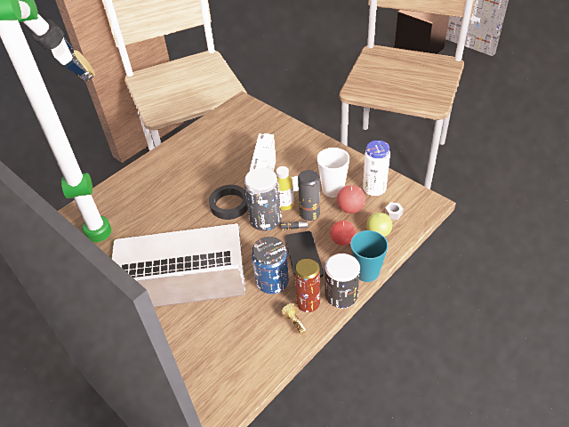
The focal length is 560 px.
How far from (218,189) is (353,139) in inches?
55.95

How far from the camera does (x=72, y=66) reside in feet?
4.825

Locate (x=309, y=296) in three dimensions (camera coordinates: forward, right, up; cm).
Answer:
(120.6, 5.4, -17.8)

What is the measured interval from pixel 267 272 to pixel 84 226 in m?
0.517

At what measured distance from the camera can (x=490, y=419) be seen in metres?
1.821

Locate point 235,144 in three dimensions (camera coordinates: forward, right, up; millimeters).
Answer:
(1660, -145, 203)

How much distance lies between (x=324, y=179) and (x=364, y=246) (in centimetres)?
23.1

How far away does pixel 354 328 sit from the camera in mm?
2071

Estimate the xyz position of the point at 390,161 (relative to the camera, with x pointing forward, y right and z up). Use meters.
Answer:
(2.668, 0.501, 0.245)

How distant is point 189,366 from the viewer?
1182 mm

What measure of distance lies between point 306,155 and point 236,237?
0.360 meters

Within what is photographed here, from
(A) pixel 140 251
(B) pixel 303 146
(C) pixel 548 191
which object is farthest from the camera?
(C) pixel 548 191

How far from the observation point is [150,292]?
117.7cm

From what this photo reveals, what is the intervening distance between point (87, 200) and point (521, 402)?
4.900 ft

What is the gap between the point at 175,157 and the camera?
163.4 centimetres

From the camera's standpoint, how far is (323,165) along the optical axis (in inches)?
58.07

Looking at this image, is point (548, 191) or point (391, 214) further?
point (548, 191)

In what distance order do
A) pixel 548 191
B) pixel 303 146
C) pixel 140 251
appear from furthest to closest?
1. pixel 548 191
2. pixel 303 146
3. pixel 140 251

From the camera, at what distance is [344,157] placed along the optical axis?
1454mm

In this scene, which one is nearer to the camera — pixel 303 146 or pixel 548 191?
pixel 303 146

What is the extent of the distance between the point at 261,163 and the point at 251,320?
16.57 inches

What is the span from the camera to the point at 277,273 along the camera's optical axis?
4.059 feet
